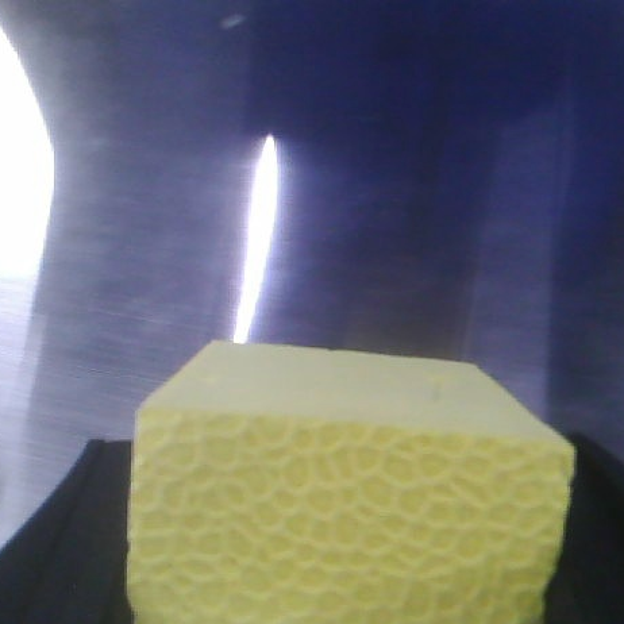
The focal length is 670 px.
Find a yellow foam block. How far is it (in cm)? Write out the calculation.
Position in the image: (328, 499)
Opposite edges: (131, 495), (567, 495)
Apparent size = 567 - 131 = 436 px
Real size ≈ 5.5 cm
Distance from the camera = focal length × real size / apparent size = 670 × 5.5 / 436 = 8.5 cm
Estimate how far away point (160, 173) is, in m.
0.23
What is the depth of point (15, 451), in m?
0.23
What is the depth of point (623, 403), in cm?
22.0
